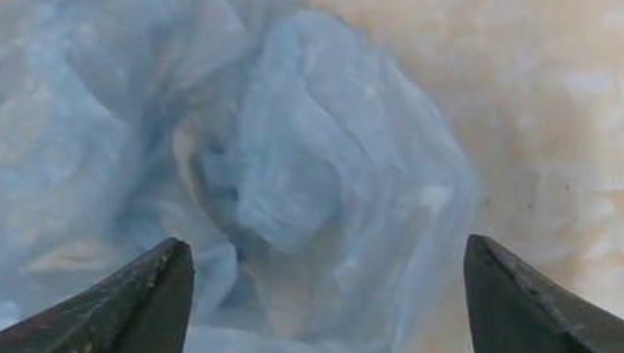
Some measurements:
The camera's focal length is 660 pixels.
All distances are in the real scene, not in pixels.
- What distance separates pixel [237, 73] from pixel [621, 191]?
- 6.8 inches.
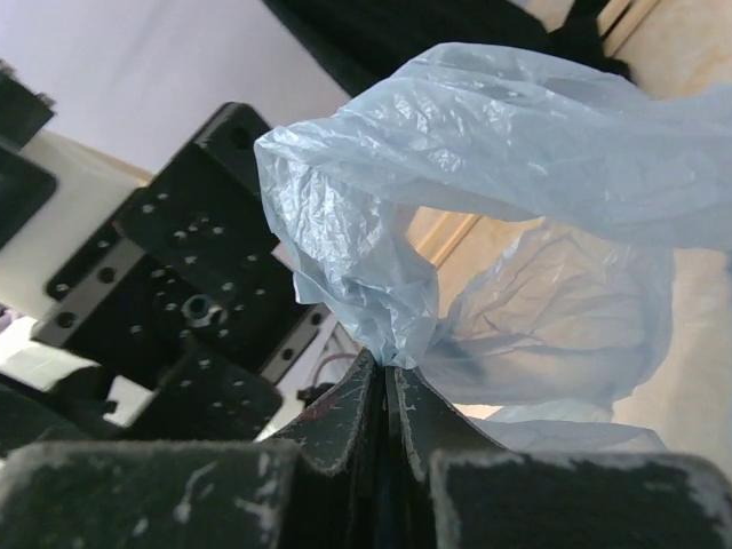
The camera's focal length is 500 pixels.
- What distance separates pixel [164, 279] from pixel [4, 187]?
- 2.2 inches.
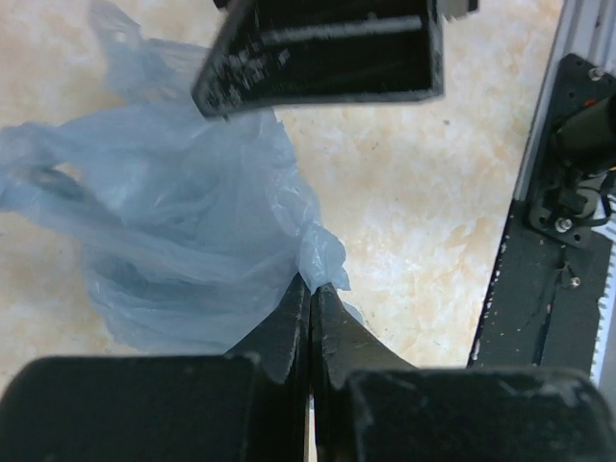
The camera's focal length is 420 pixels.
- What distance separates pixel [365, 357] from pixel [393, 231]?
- 10.7 inches.
